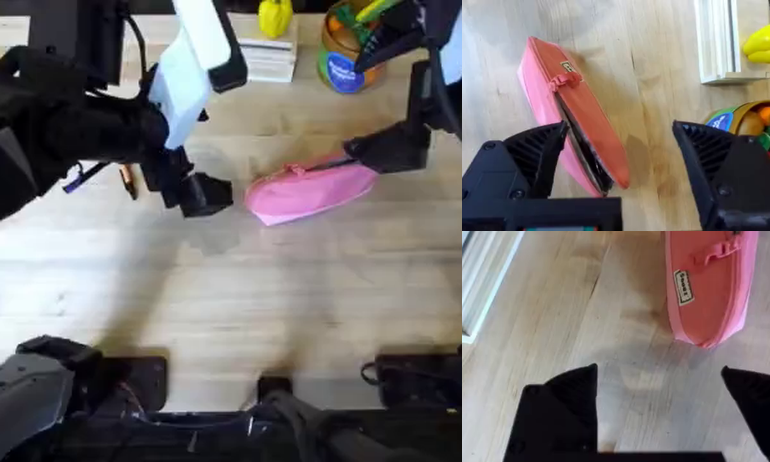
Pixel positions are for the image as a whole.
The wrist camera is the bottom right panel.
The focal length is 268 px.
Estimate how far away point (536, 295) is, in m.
0.364
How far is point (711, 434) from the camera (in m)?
0.294
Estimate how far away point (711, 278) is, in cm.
24.2
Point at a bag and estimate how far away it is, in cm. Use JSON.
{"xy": [707, 285], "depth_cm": 24.6}
